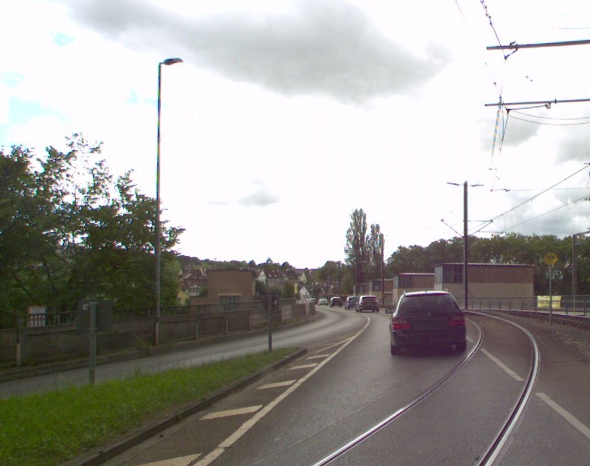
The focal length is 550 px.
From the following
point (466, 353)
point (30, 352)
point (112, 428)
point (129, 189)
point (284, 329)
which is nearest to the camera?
point (112, 428)

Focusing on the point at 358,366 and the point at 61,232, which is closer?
the point at 358,366

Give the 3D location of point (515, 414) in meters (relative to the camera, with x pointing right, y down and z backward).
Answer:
(2.61, 2.12, -5.98)

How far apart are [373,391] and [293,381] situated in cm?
226

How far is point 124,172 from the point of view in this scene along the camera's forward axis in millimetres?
22885

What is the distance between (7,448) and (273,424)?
2.51m

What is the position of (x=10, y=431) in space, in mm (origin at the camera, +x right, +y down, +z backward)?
(-2654, 1959, -6207)

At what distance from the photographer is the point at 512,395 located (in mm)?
7035

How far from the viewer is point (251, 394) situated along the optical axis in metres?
9.24

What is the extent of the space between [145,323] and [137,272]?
3713 mm

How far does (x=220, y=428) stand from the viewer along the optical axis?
6732mm

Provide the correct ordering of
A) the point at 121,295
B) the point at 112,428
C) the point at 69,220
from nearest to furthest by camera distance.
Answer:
the point at 112,428 → the point at 69,220 → the point at 121,295

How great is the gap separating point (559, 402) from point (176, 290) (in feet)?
61.5

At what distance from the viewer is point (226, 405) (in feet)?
27.2

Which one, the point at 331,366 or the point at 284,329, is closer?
the point at 331,366

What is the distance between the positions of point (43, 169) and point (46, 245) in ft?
12.0

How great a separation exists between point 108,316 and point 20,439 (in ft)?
45.5

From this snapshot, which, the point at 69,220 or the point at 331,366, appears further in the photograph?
the point at 69,220

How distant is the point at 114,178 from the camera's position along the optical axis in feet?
75.7

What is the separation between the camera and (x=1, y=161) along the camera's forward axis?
58.3 ft

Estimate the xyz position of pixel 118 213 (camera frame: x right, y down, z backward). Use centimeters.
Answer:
(-585, -58, -2220)

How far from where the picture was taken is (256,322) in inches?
993

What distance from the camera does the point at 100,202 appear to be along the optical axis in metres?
23.1
